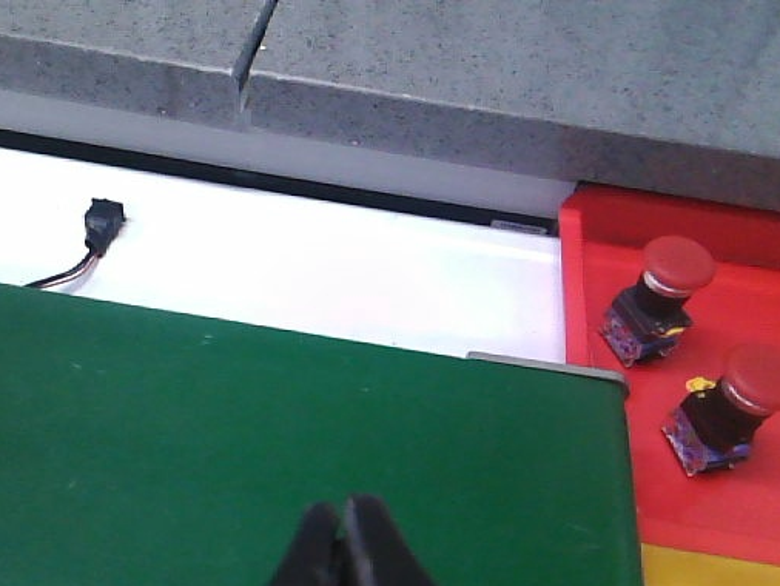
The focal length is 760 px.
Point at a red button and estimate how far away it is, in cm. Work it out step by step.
Pixel: (677, 261)
Endpoints: (645, 264), (714, 264)
Apparent size = 714 - 645 = 69 px
True size ~ 3.7 cm
Distance from the camera = focal length * true size / apparent size = 760 * 3.7 / 69 = 40.8 cm
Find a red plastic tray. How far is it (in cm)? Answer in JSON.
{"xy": [766, 509], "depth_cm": 40.6}
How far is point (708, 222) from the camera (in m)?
0.49
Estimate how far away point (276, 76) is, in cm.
45.8
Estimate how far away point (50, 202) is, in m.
0.51
